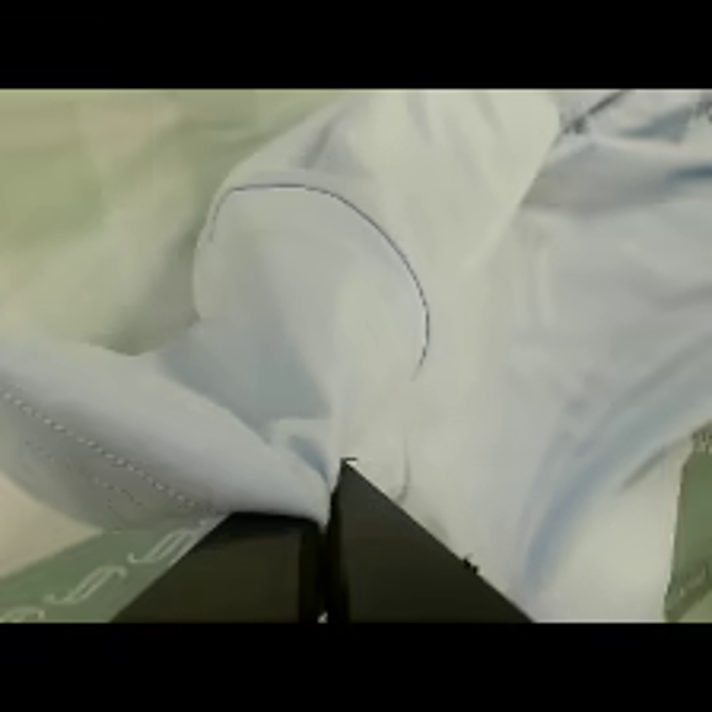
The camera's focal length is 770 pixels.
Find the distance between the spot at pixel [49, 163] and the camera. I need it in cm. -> 28.7 centimetres
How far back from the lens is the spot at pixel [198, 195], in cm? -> 32.3 centimetres
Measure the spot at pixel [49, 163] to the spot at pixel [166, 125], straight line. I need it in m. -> 0.052 metres
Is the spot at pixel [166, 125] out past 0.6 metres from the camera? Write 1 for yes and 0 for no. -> 0
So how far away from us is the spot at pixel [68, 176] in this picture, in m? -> 0.292 metres
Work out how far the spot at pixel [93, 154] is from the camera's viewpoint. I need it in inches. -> 11.7 inches
